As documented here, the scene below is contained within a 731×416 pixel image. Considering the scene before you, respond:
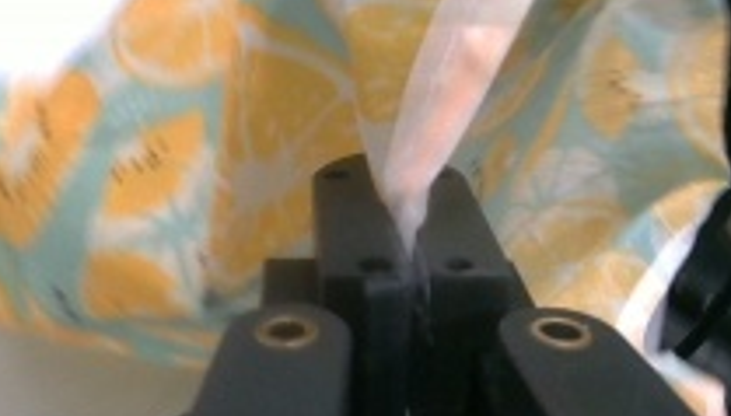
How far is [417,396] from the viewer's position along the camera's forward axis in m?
0.092

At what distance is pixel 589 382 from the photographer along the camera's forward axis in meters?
0.072

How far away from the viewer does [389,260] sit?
93 mm

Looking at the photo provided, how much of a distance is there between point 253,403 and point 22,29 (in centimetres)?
43.9

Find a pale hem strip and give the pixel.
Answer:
[463, 64]

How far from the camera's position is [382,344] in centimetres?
8.9

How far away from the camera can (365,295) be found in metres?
0.088

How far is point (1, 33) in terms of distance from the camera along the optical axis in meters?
0.437

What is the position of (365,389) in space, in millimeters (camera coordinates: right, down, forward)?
(0, 22, 90)

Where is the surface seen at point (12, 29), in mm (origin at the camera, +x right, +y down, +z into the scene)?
(-205, -103, 442)

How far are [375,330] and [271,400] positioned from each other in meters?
0.022

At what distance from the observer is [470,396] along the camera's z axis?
90 mm

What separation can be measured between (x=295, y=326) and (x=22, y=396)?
0.242 metres

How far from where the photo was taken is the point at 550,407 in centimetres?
6.8
